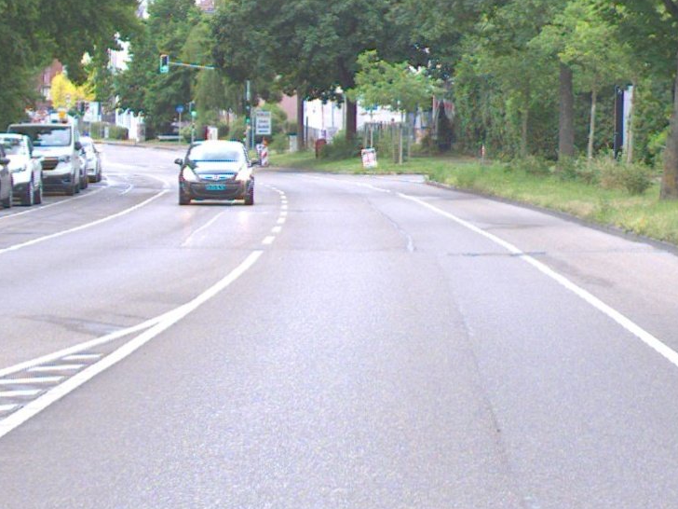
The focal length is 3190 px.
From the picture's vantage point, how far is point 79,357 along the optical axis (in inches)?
848

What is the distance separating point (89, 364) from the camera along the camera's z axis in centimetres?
2062

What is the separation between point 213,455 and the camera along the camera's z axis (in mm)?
15342

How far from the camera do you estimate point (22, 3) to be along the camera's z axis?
7652cm
